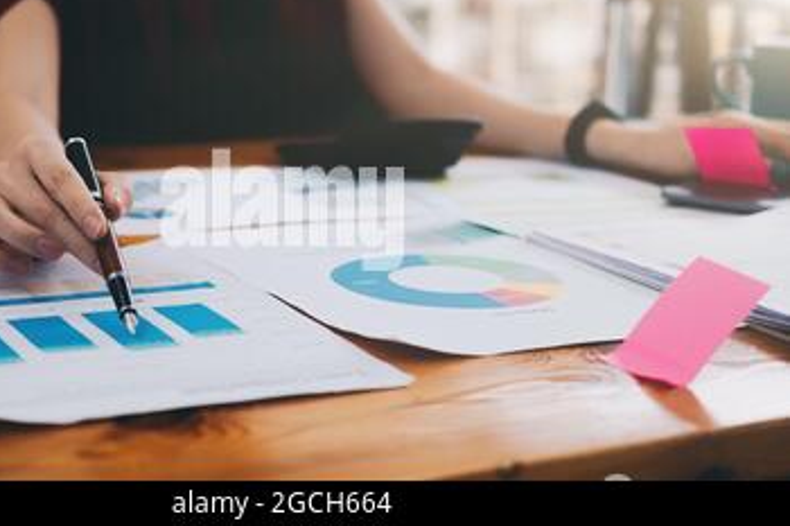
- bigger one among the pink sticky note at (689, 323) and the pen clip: The pink sticky note.
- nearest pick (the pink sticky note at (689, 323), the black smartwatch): The pink sticky note.
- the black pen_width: 0.012 m.
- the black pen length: 0.116 m.
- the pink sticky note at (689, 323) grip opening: 0.042 m.
